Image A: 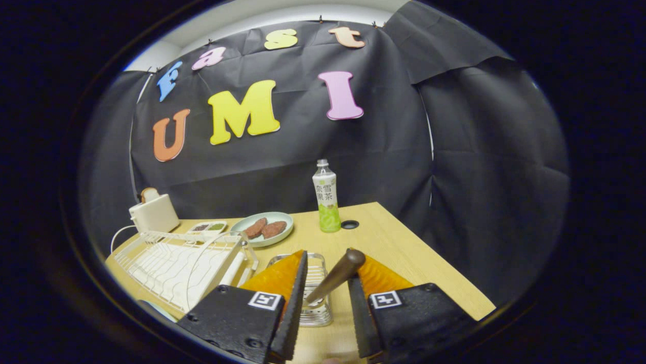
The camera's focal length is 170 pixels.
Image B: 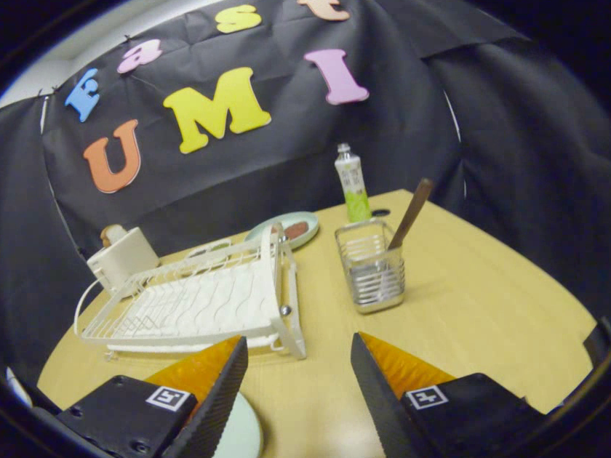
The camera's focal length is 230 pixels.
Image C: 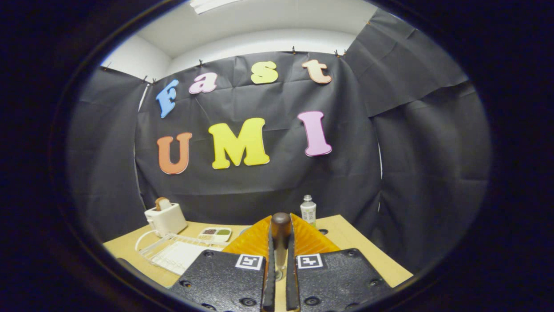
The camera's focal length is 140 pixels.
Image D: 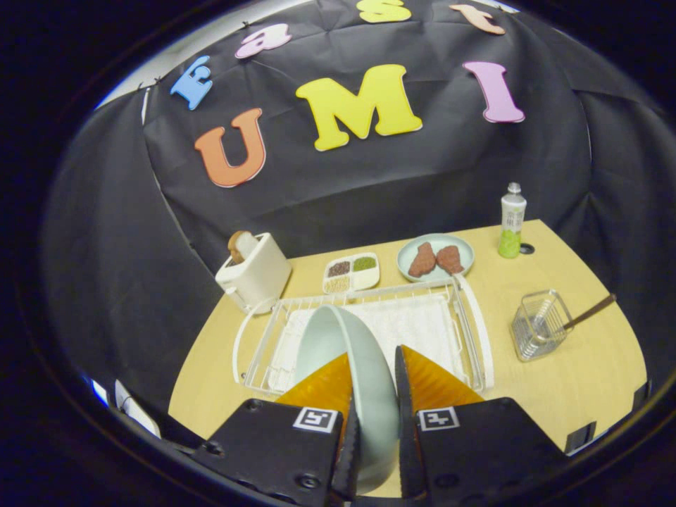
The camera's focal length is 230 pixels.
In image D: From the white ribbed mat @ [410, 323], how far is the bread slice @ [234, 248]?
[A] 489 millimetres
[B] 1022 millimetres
[A]
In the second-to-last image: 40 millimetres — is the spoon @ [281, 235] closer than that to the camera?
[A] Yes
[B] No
[B]
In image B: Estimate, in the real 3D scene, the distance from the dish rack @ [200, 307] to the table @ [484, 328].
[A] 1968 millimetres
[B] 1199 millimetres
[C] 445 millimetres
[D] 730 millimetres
[C]
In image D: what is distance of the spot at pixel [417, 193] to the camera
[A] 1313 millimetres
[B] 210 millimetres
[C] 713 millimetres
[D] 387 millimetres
[C]
